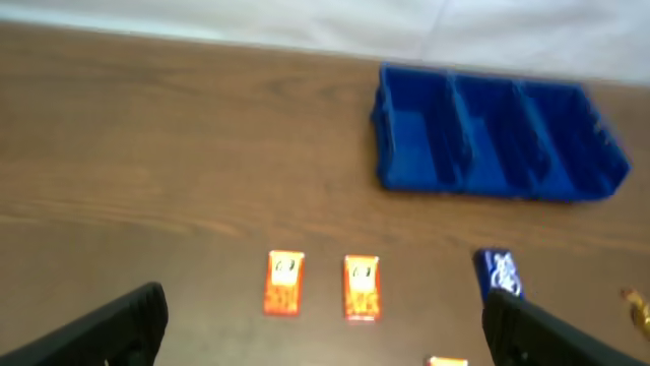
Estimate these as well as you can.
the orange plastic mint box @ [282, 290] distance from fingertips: 26.1 centimetres
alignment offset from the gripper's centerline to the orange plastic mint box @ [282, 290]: left 4.9 centimetres, then down 17.9 centimetres
